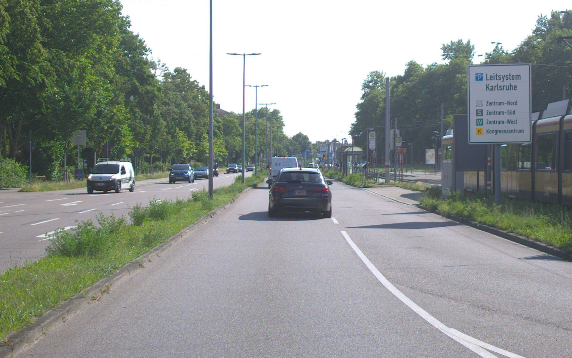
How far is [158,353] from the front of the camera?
8.32 m

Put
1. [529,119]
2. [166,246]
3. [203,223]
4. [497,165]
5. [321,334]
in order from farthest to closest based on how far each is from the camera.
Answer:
[497,165]
[529,119]
[203,223]
[166,246]
[321,334]

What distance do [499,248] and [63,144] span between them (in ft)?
203

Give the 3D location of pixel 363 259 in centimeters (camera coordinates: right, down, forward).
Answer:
(133, 139, 1699)

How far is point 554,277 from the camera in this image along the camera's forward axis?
571 inches

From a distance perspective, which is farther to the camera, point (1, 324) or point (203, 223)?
point (203, 223)

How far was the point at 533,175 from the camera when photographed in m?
36.1

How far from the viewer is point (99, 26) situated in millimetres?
72232

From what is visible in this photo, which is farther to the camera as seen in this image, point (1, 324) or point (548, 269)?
point (548, 269)

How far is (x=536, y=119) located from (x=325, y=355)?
23893 mm

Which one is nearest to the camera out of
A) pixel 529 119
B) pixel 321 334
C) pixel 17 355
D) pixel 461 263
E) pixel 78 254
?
pixel 17 355

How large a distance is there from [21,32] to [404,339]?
177ft

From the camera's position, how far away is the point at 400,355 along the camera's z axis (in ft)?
26.8

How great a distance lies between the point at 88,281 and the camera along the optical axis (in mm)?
12069

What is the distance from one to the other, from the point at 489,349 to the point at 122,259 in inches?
284

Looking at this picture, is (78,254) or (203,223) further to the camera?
(203,223)

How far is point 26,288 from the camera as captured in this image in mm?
11332

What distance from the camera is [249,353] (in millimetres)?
8221

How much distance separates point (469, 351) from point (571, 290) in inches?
193

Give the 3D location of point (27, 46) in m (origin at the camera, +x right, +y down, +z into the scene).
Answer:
(-14.99, -7.49, 59.73)

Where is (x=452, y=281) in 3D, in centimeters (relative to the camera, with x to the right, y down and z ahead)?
(225, 141, 1367)

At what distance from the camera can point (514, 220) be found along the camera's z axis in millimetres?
24236

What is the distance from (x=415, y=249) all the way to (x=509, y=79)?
13.1 meters
